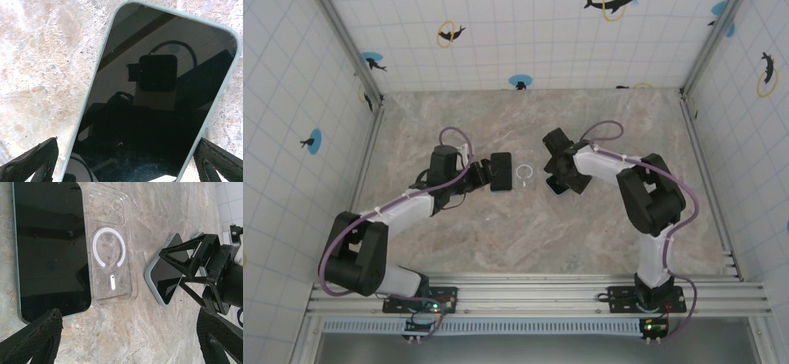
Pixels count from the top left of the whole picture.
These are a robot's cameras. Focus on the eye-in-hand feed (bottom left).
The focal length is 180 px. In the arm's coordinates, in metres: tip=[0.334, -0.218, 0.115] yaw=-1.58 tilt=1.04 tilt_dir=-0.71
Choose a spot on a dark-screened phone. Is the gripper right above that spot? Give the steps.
Dark-screened phone: at (51, 242)
Where the gripper would land: (45, 310)
Error right in the image: about -0.006 m (as if seen from straight overhead; perspective puts the point's pixel right of the landing spot)
Error up in the image: about 0.065 m
Image right, in the arm's axes = (cos(yaw), sin(yaw)) = (cos(-1.58), sin(-1.58)) = (-0.009, -1.000)
Image up, in the arm's axes = (-sin(yaw), cos(yaw)) = (1.000, -0.009)
Move = error right * image right + error up * image up = -0.006 * (-0.009, -1.000) + 0.065 * (1.000, -0.009) = (0.065, 0.005) m
Target = tip + move = (0.334, -0.218) + (0.065, 0.005) = (0.399, -0.213) m
Length of the move = sqrt(0.065^2 + 0.005^2) = 0.065 m
Lined up (within 0.02 m)? 0.065 >= 0.02, so no
